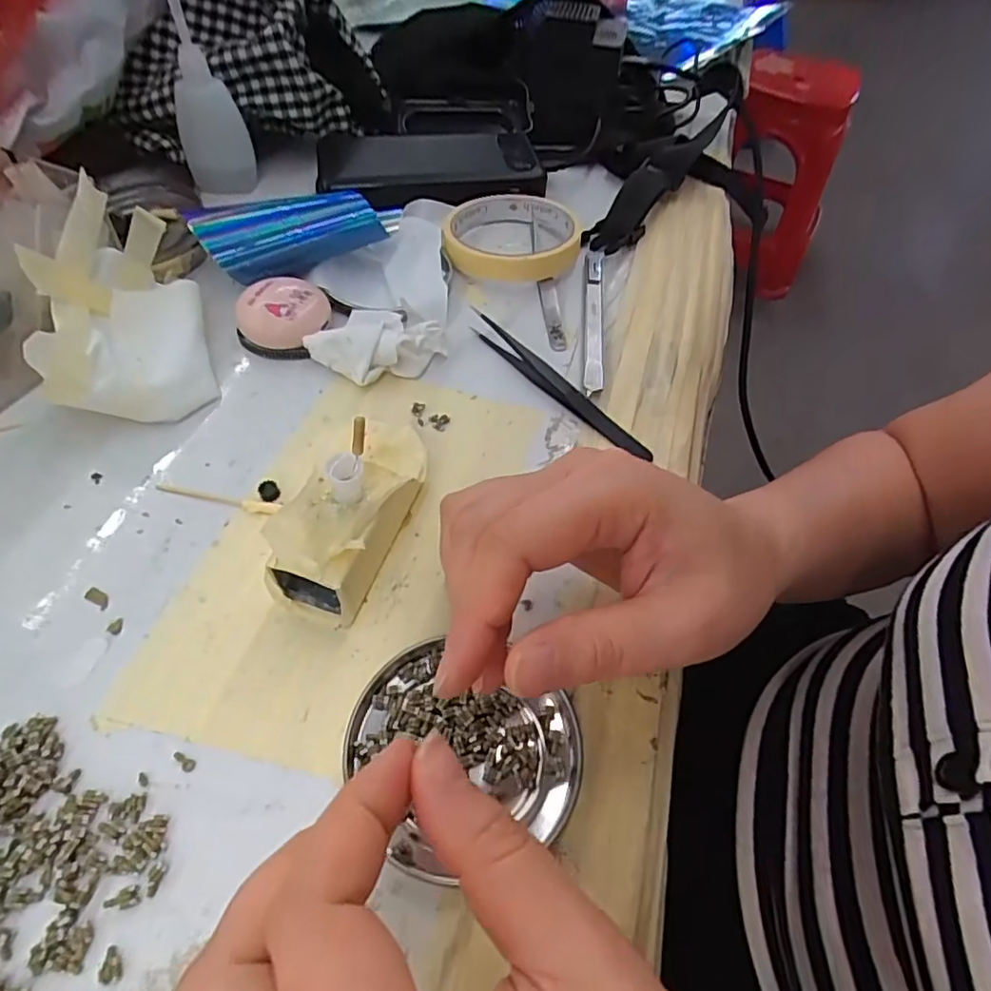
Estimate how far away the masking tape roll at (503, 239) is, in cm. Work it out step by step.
Edges: (443, 235), (580, 241)
Actual size across the view ≈ 8.9 cm
Size in pixels = √((580 - 443)² + (241 - 235)²) = 137 px
Focal length ≈ 600 px
Depth = focal length · actual size / size in pixels = 600 · 8.9 / 137 = 39.0 cm
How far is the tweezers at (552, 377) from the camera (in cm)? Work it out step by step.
Edges: (474, 312), (653, 460)
Actual size across the view ≈ 12.4 cm
Size in pixels = √((653 - 474)² + (460 - 312)²) = 232 px
Depth = focal length · actual size / size in pixels = 600 · 12.4 / 232 = 32.1 cm
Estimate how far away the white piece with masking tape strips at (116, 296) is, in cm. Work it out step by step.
Edges: (83, 170), (83, 409)
Actual size across the view ≈ 11.7 cm
Size in pixels = 409 - 170 = 239 px
Depth = focal length · actual size / size in pixels = 600 · 11.7 / 239 = 29.4 cm
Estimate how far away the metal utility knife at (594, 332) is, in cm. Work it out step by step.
Edges: (594, 252), (592, 395)
Actual size across the view ≈ 8.5 cm
Size in pixels = √((594 - 592)² + (395 - 252)²) = 143 px
Depth = focal length · actual size / size in pixels = 600 · 8.5 / 143 = 35.7 cm
